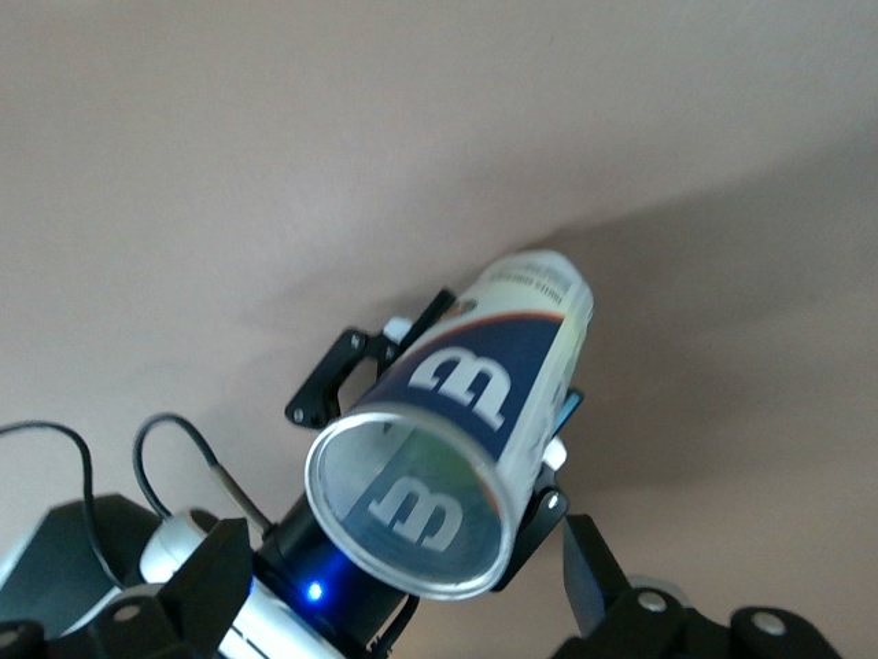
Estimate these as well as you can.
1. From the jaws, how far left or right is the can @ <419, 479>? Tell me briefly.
Roughly 0.002 m right for the can @ <419, 479>.
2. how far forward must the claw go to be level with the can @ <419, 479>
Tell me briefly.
Something like 0.044 m.
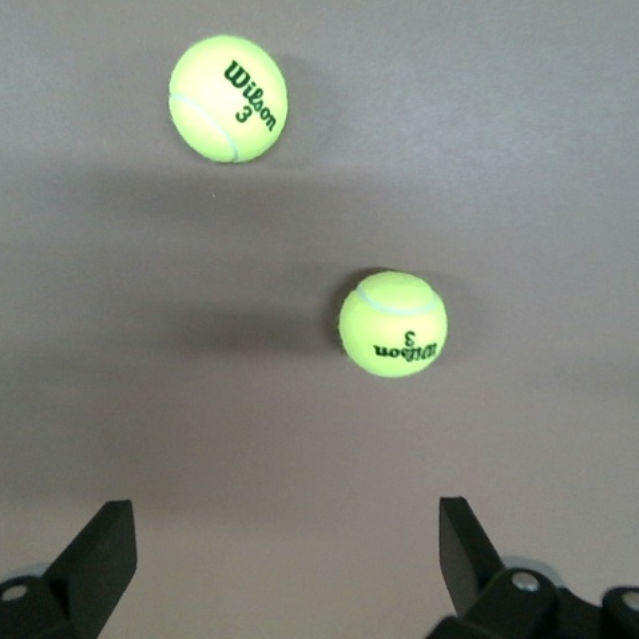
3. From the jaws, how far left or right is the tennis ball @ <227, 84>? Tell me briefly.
Roughly 0.037 m left for the tennis ball @ <227, 84>.
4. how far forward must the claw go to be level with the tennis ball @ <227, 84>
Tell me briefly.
Something like 0.129 m.
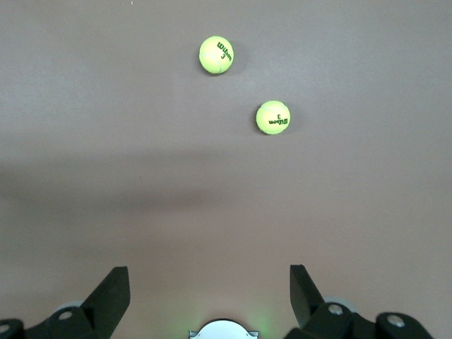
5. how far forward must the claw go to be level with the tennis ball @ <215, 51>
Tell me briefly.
Something like 0.378 m.
